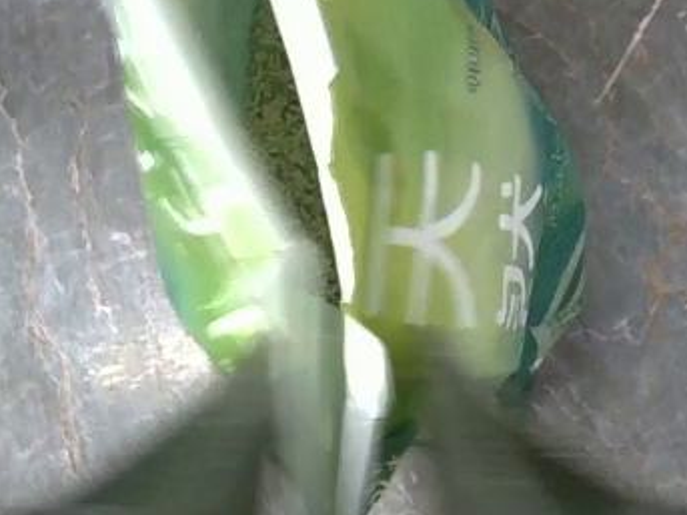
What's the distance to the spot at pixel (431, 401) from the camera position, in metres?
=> 0.113 m
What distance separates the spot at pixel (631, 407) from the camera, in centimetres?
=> 30.9 cm
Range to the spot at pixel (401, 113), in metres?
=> 0.133 m
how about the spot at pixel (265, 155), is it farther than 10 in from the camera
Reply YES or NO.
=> NO
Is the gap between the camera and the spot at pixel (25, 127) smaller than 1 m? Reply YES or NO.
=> YES
